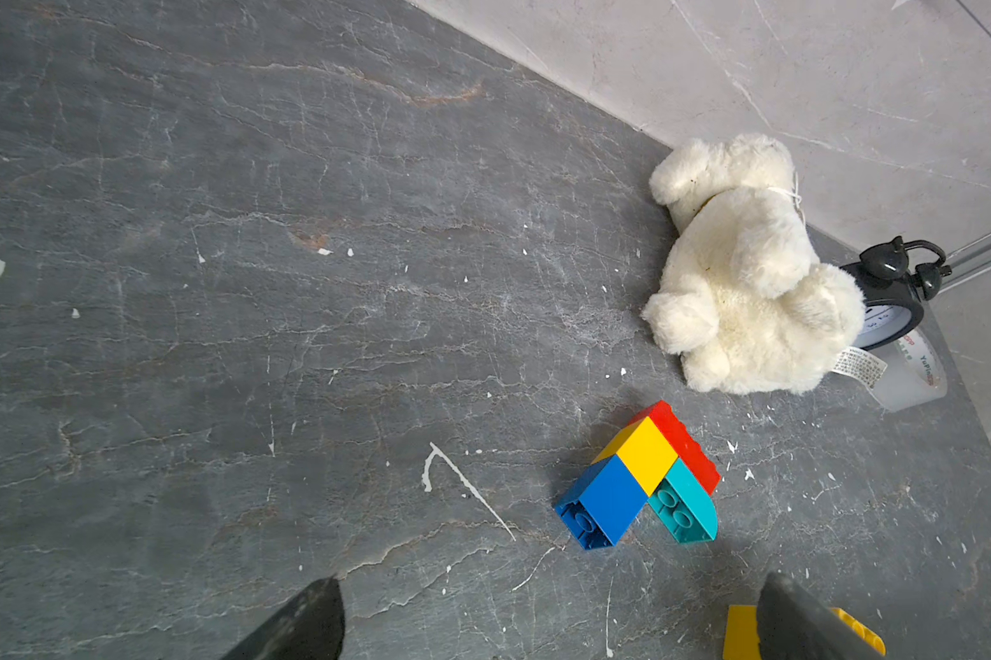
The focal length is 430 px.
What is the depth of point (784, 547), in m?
0.34
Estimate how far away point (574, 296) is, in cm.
33.7
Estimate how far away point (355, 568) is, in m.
0.20
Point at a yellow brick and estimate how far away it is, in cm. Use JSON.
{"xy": [642, 447], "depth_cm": 26.8}
